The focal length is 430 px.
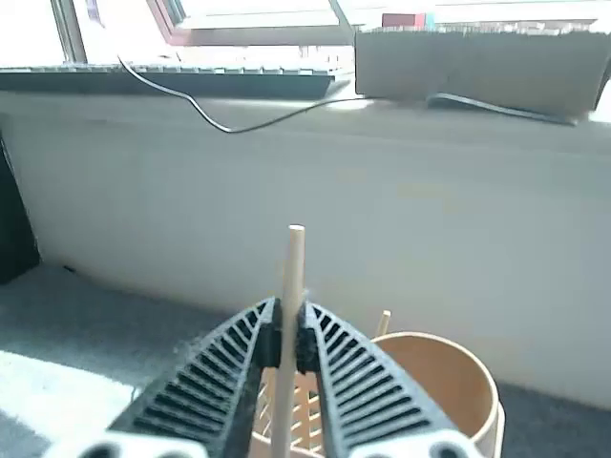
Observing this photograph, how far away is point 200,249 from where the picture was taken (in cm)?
54.5

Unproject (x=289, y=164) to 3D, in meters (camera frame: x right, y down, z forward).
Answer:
(-0.028, -0.067, 0.442)

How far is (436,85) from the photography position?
1.103 feet

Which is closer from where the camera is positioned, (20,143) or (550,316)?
(550,316)

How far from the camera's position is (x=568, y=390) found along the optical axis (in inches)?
16.81

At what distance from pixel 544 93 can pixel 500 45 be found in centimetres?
4.7

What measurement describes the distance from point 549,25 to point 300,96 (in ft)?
1.382

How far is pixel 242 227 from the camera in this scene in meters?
0.504

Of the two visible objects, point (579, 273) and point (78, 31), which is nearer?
point (579, 273)

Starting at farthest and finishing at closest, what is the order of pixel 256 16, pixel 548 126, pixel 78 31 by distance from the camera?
pixel 256 16
pixel 78 31
pixel 548 126

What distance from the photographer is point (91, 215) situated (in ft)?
1.965

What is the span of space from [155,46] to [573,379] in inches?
32.95

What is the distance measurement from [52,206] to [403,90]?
53.4 cm

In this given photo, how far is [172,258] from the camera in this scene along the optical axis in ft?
1.875

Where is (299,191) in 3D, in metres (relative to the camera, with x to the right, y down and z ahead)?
(-0.018, -0.040, 0.452)

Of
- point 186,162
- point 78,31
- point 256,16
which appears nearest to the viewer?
point 186,162

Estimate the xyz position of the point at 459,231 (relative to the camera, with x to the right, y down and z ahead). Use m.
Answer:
(0.134, 0.002, 0.403)

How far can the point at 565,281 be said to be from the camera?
386 mm

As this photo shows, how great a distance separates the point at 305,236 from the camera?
1.553 feet

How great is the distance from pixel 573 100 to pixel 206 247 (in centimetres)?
41.3

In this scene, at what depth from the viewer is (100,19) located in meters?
0.699

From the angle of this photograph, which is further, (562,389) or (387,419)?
(562,389)

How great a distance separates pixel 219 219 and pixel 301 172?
13.3 cm
